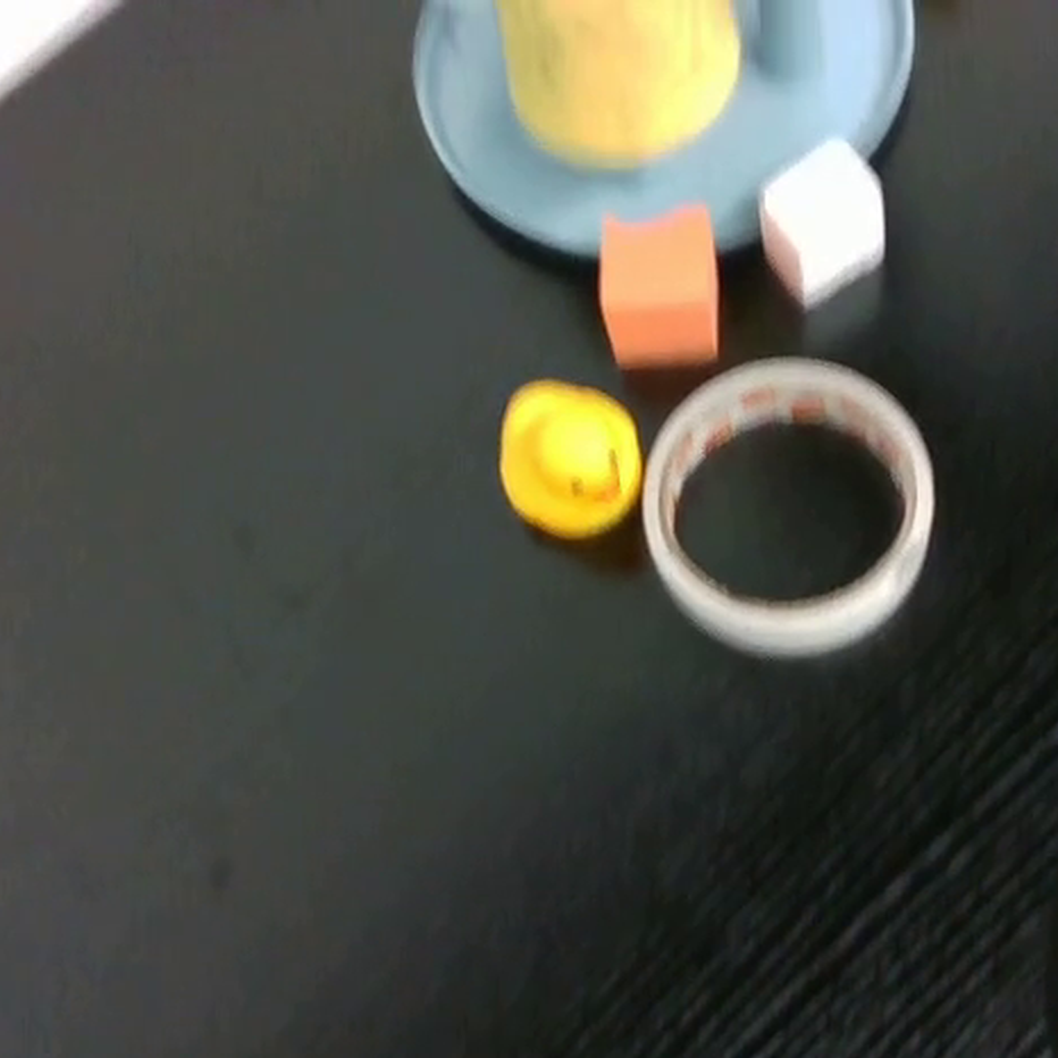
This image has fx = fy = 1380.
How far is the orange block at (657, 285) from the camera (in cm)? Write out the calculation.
True size ~ 5.0 cm
Opposite edges: (653, 221), (664, 364)
Apparent size = sqrt((664 - 653)**2 + (364 - 221)**2) = 143 px
Depth = focal length * true size / apparent size = 1380 * 5.0 / 143 = 48.3 cm
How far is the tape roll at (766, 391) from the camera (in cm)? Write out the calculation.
True size ~ 9.4 cm
Opposite edges: (643, 507), (934, 507)
Apparent size = 934 - 643 = 291 px
Depth = focal length * true size / apparent size = 1380 * 9.4 / 291 = 44.6 cm
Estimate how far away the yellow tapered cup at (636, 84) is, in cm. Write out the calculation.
True size ~ 7.9 cm
Opposite edges: (509, 84), (736, 84)
Apparent size = 736 - 509 = 227 px
Depth = focal length * true size / apparent size = 1380 * 7.9 / 227 = 48.0 cm
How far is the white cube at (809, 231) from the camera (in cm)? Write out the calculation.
True size ~ 4.6 cm
Opposite edges: (768, 259), (880, 185)
Apparent size = sqrt((880 - 768)**2 + (259 - 185)**2) = 134 px
Depth = focal length * true size / apparent size = 1380 * 4.6 / 134 = 47.4 cm
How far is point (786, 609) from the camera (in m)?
0.444
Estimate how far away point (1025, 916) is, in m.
0.397
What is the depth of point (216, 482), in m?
0.492
